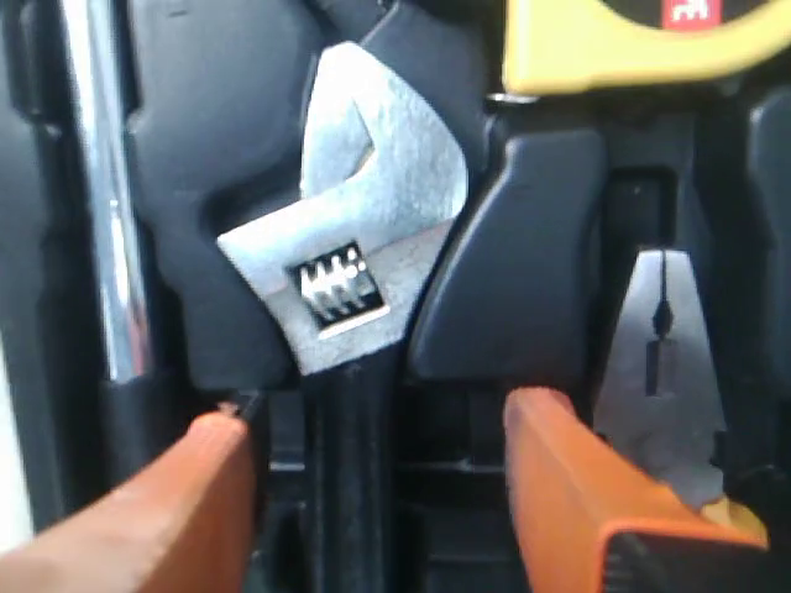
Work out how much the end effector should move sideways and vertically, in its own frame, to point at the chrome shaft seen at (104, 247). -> left 0.056 m, up 0.035 m
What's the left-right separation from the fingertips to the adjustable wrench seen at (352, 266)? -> left 0.007 m
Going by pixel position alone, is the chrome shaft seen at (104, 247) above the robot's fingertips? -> yes
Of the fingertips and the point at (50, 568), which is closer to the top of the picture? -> the fingertips
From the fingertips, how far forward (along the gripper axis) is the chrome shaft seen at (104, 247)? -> 0.013 m
